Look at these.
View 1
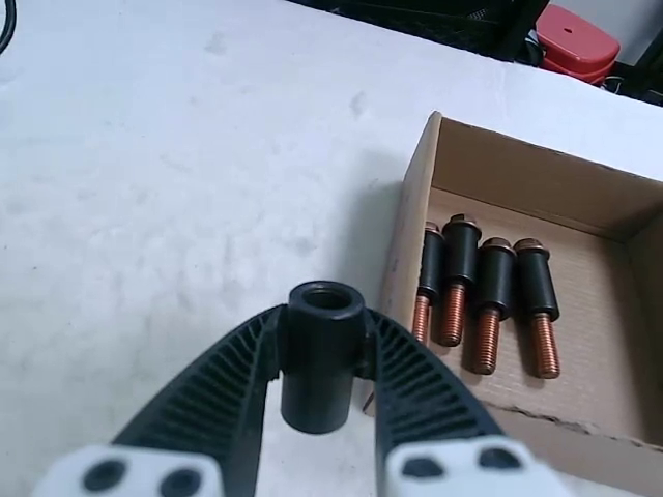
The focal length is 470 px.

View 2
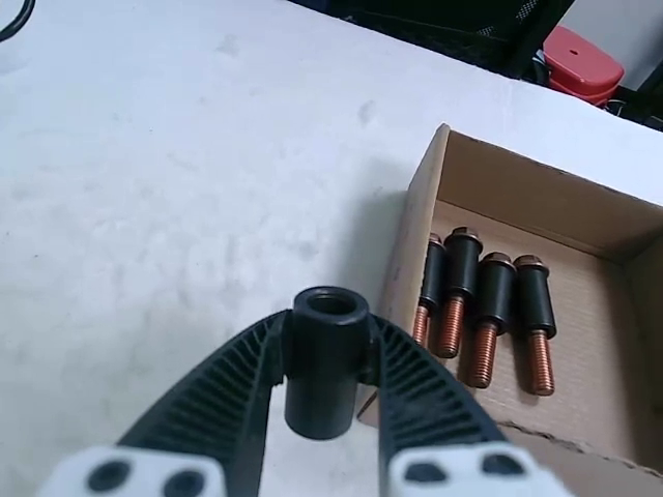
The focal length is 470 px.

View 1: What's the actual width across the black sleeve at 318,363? 2.3 centimetres
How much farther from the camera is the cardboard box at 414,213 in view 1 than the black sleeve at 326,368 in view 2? 8.6 centimetres
